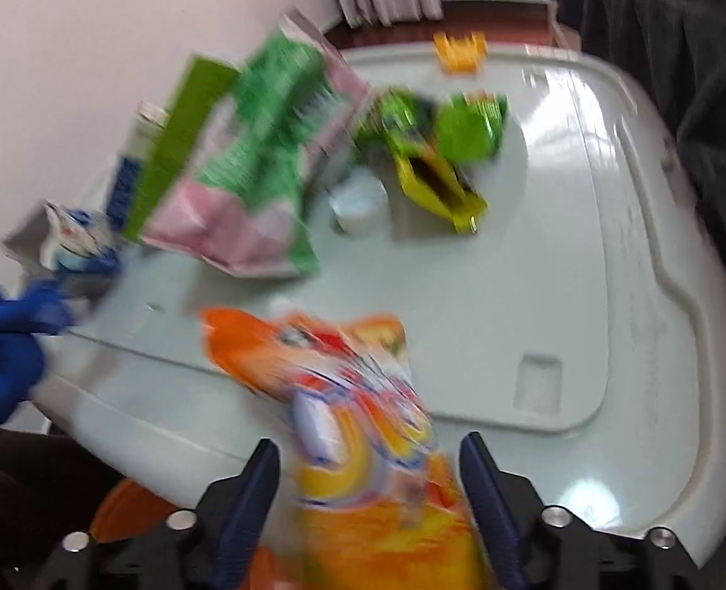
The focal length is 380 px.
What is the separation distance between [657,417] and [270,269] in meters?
0.195

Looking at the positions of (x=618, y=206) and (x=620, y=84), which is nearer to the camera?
(x=618, y=206)

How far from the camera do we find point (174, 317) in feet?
0.697

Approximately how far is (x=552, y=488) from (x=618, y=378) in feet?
0.178

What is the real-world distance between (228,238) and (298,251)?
1.53 inches

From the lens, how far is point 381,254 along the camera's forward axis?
19.9cm

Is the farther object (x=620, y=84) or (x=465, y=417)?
(x=620, y=84)

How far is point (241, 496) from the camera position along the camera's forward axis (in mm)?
81

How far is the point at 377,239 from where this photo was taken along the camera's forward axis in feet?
0.676

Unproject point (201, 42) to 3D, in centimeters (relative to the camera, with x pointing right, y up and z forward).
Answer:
(-46.7, 76.3, 86.8)

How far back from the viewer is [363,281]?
0.191 m

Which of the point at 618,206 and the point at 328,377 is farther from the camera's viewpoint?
the point at 618,206

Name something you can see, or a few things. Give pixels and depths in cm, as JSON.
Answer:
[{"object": "orange snack bag", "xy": [358, 479], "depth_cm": 9.6}, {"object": "small orange clip", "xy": [459, 49], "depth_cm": 29.2}, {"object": "white bottle cap", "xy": [358, 203], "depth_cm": 21.2}]

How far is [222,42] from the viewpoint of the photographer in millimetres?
948

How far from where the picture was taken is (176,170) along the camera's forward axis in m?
0.216

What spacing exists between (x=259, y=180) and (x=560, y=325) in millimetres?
166

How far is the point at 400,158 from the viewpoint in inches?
7.31

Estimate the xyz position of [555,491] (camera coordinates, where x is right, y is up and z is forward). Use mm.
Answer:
(70, -68, 111)
